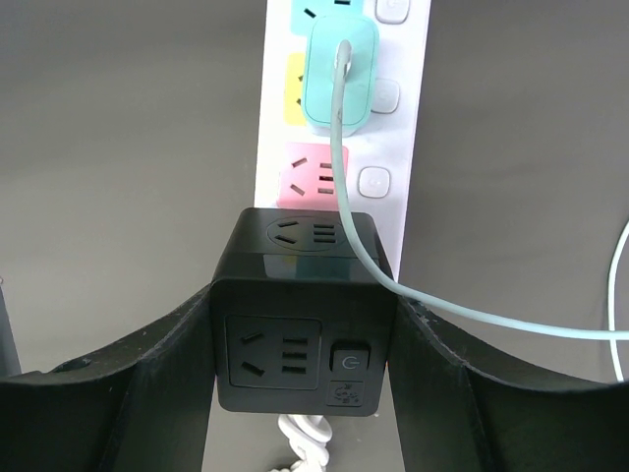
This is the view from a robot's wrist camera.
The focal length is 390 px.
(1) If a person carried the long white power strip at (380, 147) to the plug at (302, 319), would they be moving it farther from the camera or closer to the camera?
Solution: closer
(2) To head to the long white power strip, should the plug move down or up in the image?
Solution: up
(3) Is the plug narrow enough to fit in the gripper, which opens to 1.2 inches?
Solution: no
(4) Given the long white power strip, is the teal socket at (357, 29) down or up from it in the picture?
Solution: up
